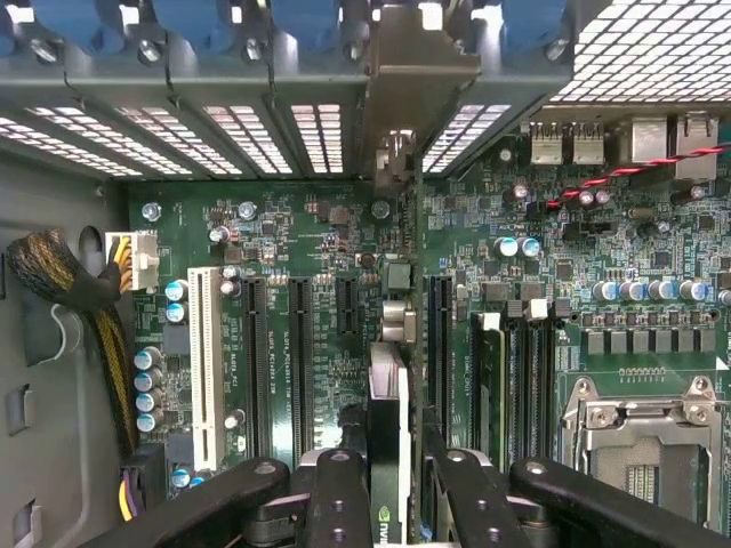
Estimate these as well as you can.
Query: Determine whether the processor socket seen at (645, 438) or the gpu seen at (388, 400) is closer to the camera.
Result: the gpu
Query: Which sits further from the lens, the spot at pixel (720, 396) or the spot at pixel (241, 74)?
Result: the spot at pixel (720, 396)
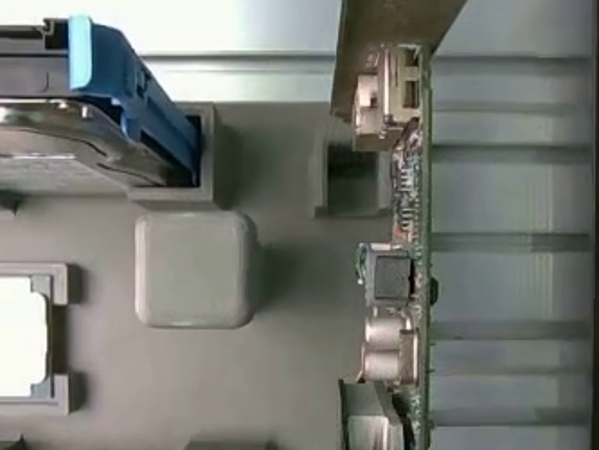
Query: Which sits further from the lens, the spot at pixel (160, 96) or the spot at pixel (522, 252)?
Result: the spot at pixel (522, 252)
